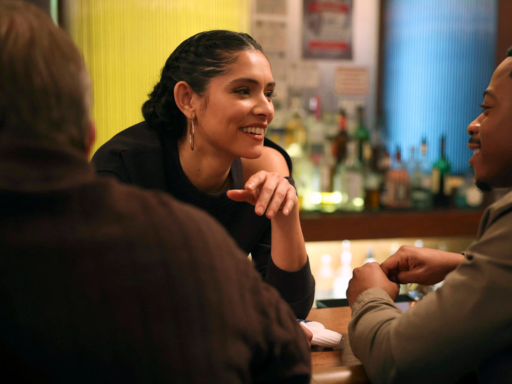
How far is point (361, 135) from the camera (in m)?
2.760
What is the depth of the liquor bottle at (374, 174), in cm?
270.9
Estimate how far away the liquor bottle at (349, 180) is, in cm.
264.1
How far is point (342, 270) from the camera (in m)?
2.801
